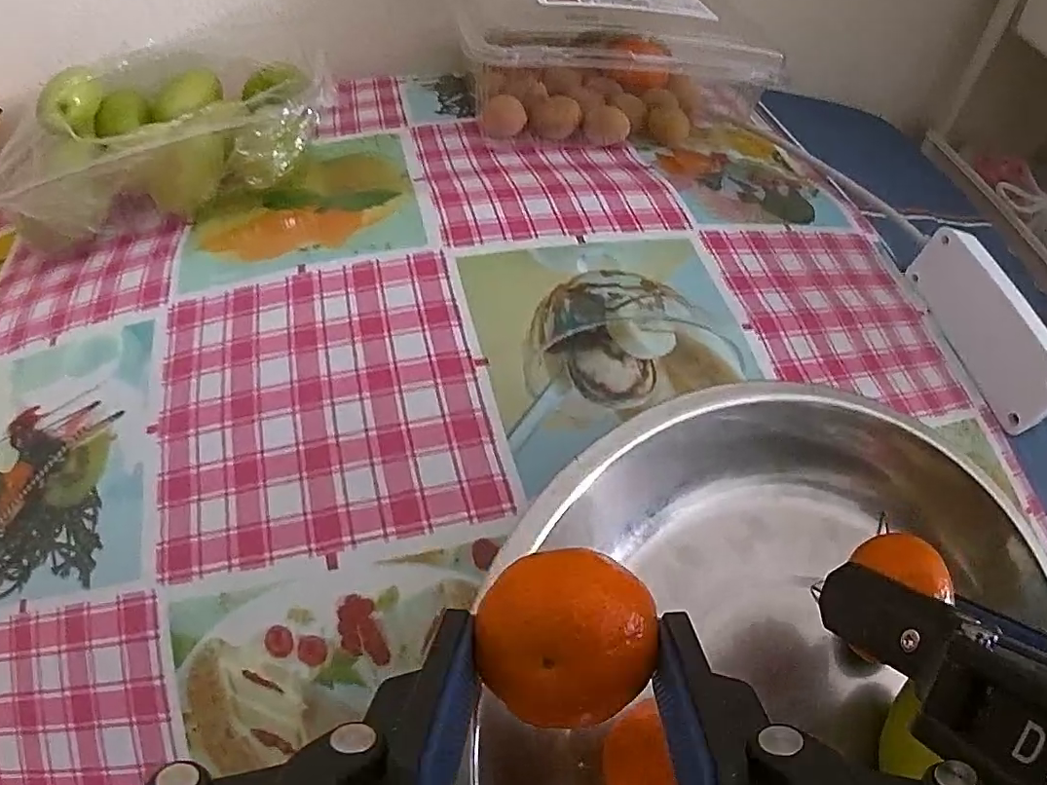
Operator: Moving straight at a fixed speed, which of the orange at (567, 624) or the brown fruit at (502, 119) would take the camera fewer seconds to touch?
Robot: the orange
Operator: If the arm reached for the image centre instead of the green fruit at (194, 88), which way would it be off from the green fruit at (194, 88), right or left?
Robot: right
Operator: If the brown fruit at (502, 119) were knocked directly away from the green fruit at (194, 88), would it slide toward the left or right edge of the picture?
Robot: right
